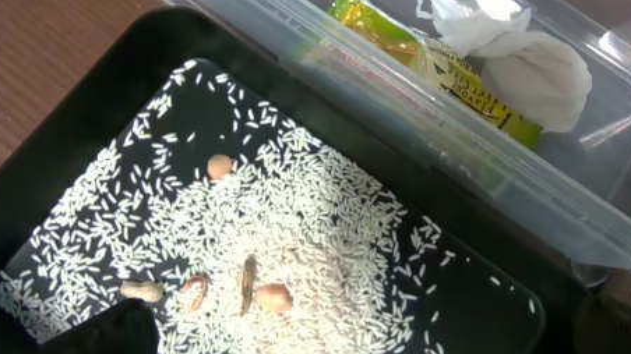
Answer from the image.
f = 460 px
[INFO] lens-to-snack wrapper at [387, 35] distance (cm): 24
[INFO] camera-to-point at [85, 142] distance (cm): 25
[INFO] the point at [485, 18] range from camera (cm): 23
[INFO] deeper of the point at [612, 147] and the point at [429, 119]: point at [612, 147]
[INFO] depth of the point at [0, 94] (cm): 27
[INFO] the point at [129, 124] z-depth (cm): 26
